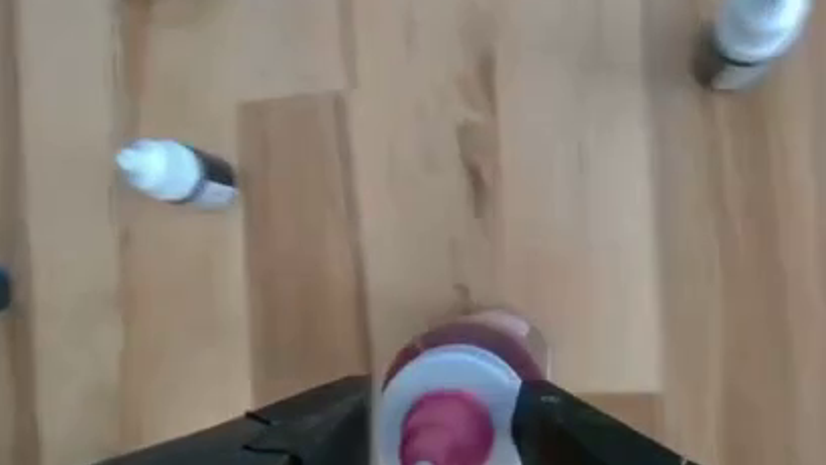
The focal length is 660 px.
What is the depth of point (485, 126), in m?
0.190
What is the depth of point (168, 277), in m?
0.214
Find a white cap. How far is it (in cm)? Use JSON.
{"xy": [162, 168], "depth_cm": 17.4}
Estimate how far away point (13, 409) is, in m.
0.230
